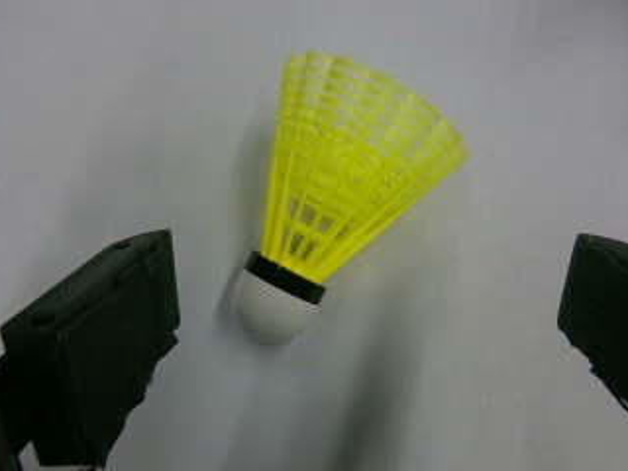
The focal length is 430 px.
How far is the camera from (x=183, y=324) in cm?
14.4

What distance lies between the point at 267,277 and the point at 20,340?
0.070 metres

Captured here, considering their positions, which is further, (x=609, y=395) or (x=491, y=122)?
(x=491, y=122)

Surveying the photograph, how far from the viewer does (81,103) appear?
171 millimetres

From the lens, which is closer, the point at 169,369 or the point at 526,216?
the point at 169,369

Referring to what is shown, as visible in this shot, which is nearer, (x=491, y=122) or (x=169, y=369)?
(x=169, y=369)

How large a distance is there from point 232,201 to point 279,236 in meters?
0.040

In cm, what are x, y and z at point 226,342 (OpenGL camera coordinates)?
(-2.9, -3.6, -14.3)

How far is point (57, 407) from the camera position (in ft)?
0.206

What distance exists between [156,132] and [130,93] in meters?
0.022

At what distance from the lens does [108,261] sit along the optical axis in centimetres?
7.9

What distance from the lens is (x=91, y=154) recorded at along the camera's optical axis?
164 millimetres

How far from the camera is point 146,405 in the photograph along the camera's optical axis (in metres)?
0.136

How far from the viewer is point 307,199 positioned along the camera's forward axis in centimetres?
12.7

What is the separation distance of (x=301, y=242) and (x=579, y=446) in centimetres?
11.4

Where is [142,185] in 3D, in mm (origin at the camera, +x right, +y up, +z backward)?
(-64, 19, -160)

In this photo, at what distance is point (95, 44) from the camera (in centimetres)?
18.0

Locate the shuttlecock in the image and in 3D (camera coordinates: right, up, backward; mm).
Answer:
[336,226], at (7, 3, -127)
